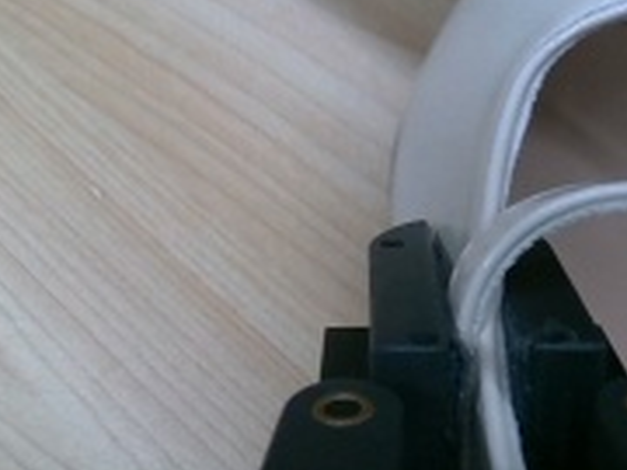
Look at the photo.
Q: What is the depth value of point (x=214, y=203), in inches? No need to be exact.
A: Roughly 6 in.
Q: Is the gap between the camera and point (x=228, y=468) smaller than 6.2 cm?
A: No.
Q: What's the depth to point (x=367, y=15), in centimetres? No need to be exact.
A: Roughly 16 cm.
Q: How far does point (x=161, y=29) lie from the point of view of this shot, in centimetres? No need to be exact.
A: Roughly 17 cm.
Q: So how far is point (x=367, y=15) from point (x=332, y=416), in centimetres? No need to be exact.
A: Roughly 11 cm.
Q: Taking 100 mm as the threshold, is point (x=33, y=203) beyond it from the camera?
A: Yes.
